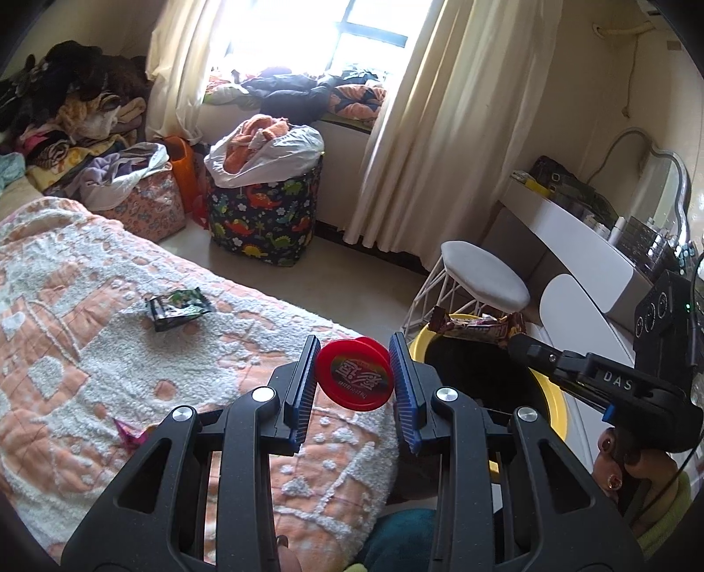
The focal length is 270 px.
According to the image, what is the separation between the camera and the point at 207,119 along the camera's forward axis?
3.989 feet

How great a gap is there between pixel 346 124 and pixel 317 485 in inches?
53.42

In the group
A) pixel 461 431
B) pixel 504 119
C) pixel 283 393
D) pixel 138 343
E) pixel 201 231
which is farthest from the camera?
pixel 201 231

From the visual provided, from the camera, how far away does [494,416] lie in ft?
0.232

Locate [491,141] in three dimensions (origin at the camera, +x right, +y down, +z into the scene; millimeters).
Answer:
(603, -598, 947)

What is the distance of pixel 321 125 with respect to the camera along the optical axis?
3.832ft

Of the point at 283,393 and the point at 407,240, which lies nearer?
the point at 283,393

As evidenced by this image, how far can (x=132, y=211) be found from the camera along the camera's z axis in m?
0.860

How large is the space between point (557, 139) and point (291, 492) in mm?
1616

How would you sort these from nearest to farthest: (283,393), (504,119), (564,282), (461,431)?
1. (461,431)
2. (283,393)
3. (564,282)
4. (504,119)

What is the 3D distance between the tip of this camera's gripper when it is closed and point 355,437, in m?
0.150

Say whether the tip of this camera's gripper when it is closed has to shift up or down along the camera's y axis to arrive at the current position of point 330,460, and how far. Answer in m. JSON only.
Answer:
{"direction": "down", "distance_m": 0.123}

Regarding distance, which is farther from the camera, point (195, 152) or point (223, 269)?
point (195, 152)

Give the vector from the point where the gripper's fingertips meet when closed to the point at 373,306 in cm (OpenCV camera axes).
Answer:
(9.6, 8.1, 105.8)

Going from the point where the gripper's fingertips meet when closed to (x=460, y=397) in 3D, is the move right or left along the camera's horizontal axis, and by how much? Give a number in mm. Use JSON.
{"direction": "right", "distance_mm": 35}

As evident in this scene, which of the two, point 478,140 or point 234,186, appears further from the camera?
point 478,140

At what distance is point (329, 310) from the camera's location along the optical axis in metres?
1.088

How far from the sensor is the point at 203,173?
4.184 feet

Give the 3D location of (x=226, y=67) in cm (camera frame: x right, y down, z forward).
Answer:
(-88.8, -151.3, 132.8)

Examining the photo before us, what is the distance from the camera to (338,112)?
1.141 m

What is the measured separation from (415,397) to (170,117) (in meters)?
1.696

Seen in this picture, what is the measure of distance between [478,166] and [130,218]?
1540mm

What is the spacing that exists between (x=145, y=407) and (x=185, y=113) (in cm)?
157.3

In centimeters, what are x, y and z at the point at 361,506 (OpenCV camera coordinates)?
(0.9, 20.3, 17.9)

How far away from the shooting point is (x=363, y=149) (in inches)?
46.94

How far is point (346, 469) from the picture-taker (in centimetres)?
19.7

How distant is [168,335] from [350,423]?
8.24 inches
